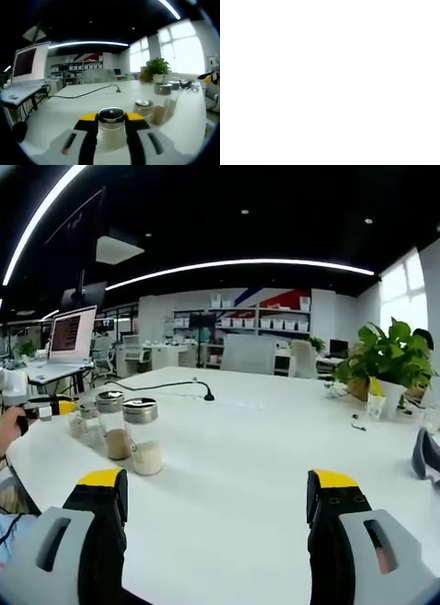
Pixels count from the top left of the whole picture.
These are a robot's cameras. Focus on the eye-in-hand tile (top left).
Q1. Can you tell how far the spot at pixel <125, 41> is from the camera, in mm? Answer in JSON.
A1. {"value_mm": 3892}

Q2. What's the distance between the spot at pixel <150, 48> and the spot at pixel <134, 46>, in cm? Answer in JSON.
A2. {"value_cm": 126.0}

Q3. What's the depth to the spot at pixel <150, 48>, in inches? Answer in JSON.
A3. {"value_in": 102.7}

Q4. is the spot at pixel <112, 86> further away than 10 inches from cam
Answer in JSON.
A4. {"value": true}

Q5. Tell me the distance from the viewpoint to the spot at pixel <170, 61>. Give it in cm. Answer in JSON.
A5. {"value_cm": 180.5}

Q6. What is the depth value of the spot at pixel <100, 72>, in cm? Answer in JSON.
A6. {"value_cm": 147.9}

